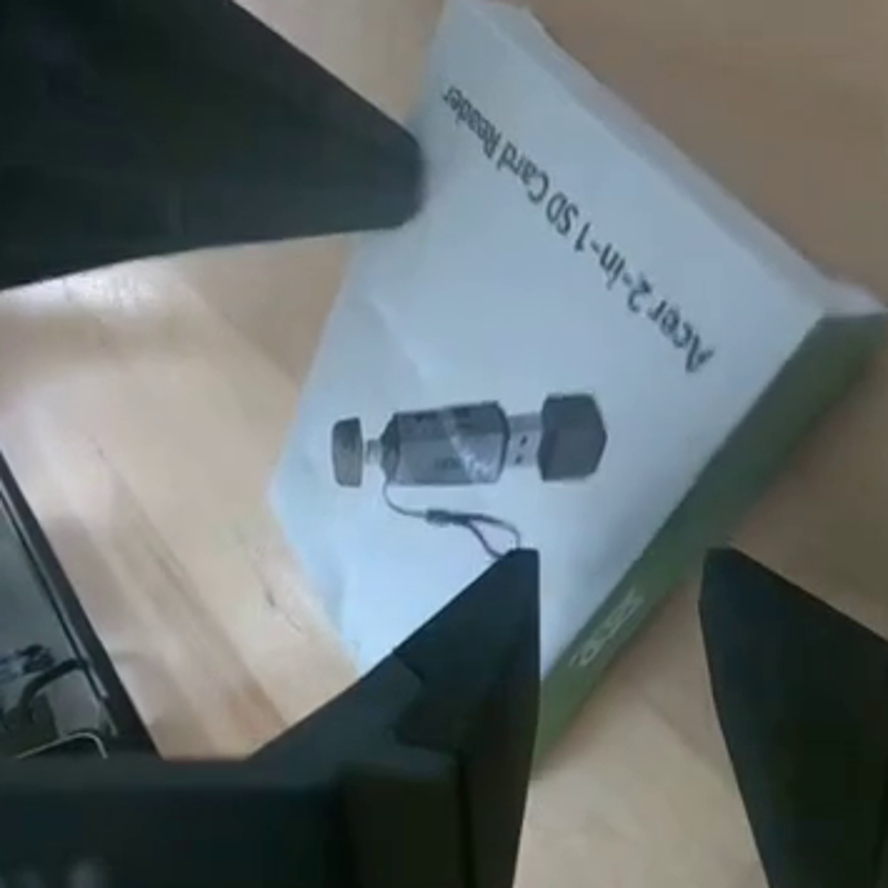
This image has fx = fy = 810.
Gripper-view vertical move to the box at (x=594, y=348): Up
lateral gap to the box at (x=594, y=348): Left 0.6cm
